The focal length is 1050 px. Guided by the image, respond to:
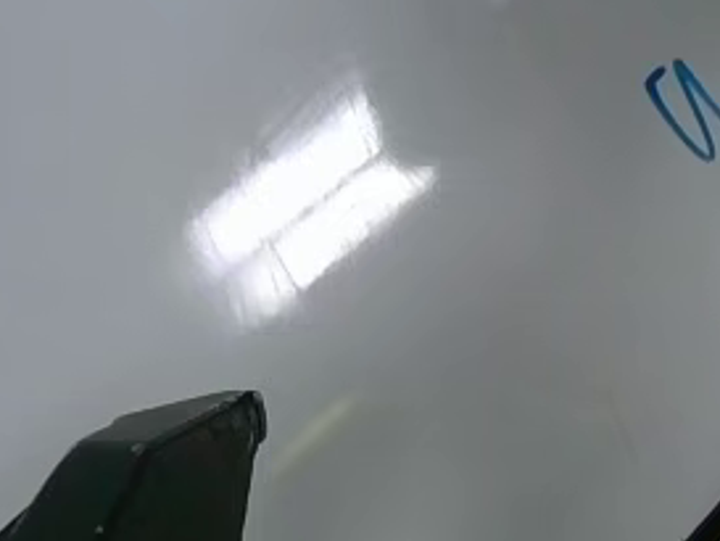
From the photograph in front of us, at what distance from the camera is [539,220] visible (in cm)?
16.8

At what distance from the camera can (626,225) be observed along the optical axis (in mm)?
171

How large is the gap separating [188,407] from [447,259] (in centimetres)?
7.1

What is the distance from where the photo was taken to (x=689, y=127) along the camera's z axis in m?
0.179

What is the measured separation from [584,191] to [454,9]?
37mm

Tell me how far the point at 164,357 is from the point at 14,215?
0.027m

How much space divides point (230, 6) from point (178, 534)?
10.2 centimetres

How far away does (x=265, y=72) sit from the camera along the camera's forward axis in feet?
0.531

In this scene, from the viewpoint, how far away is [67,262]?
0.147m

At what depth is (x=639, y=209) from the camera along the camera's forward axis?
0.566 feet

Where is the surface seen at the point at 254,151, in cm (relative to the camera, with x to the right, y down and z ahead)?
(-1.5, -1.7, 15.8)

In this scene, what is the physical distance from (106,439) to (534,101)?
0.357 feet

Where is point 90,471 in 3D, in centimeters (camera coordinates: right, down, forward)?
(-1.9, 1.5, 7.8)

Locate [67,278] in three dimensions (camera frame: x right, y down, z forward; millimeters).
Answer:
(-38, 1, 147)

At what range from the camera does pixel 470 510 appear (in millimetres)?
152

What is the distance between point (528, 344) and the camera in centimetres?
16.2

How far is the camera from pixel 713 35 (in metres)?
0.184
